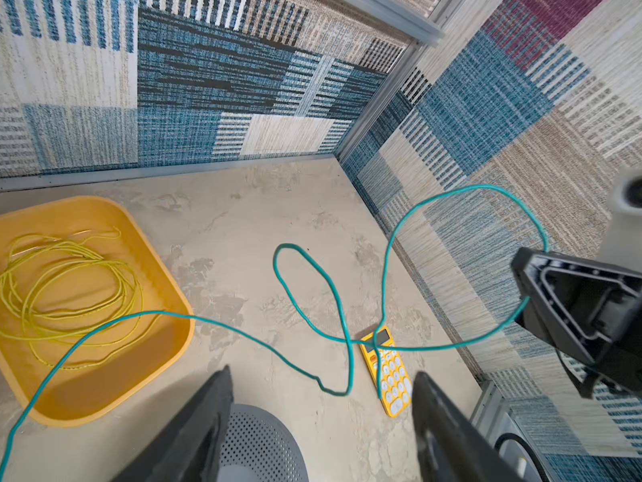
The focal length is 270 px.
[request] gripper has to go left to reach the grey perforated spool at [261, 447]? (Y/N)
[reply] Y
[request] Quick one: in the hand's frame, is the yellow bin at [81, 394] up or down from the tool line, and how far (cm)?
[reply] Move 21.1 centimeters down.
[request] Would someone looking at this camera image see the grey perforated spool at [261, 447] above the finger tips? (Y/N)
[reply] N.
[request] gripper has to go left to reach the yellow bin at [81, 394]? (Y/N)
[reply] Y
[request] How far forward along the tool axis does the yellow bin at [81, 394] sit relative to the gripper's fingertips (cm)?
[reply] 14.5 centimeters from the fingertips.
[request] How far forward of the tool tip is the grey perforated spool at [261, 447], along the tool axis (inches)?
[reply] 4.8 inches forward.
